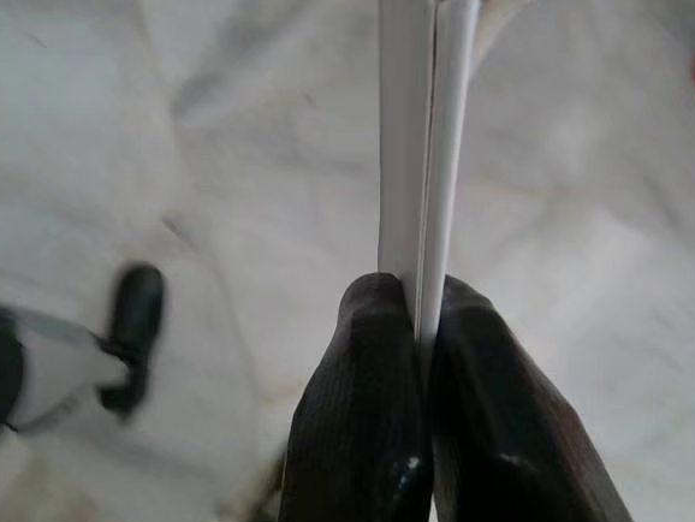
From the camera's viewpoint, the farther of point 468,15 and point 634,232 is point 634,232.
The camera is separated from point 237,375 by 668 millimeters.
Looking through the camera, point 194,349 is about 667 millimeters away.
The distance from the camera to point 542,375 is 65 millimeters.
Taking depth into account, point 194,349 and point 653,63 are 914 millimeters apart.
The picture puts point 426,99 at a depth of 65 millimeters.
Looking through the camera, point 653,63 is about 864 millimeters away.
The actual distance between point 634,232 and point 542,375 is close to 905 millimeters.
